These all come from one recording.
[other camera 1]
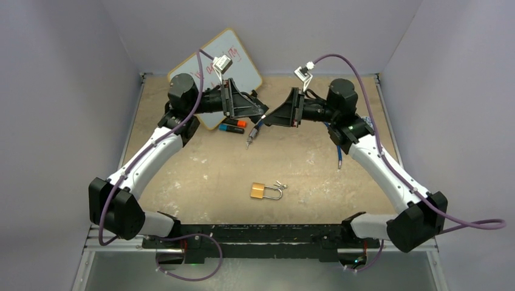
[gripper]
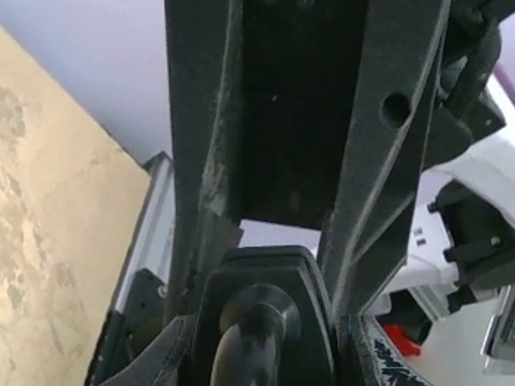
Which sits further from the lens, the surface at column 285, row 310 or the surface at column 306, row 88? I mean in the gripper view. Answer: The surface at column 306, row 88
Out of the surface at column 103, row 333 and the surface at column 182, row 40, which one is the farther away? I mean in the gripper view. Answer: The surface at column 103, row 333
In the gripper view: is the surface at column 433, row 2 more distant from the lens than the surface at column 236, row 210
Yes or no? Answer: No
